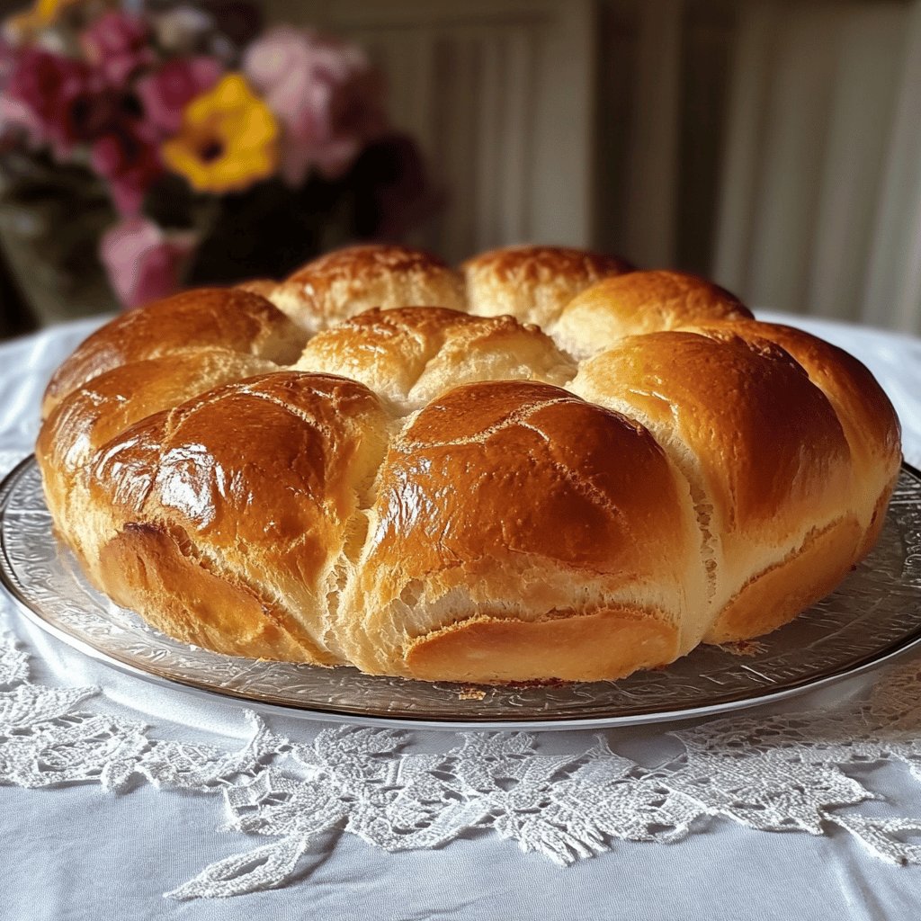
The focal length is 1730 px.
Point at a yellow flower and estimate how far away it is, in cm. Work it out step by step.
Location: (224, 139)
Opposite edges: (189, 182), (258, 97)
Span in the image = √((258 - 189)² + (182 - 97)²) = 109 px
True span ≈ 6.1 cm
Depth = focal length × true span / span in the image = 1730 × 6.1 / 109 = 96.8 cm
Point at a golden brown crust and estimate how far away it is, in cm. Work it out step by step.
Location: (468, 466)
Opposite edges: (42, 460), (893, 472)
Span in the image = √((893 - 42)² + (472 - 460)²) = 851 px
True span ≈ 31.3 cm
Depth = focal length × true span / span in the image = 1730 × 31.3 / 851 = 63.6 cm
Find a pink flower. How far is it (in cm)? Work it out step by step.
Location: (317, 100)
Opposite edges: (276, 28), (350, 164)
Span in the image = √((350 - 276)² + (164 - 28)²) = 155 px
True span ≈ 8.8 cm
Depth = focal length × true span / span in the image = 1730 × 8.8 / 155 = 98.2 cm
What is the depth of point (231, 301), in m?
0.742
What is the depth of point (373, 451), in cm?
64.1
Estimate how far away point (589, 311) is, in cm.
74.2
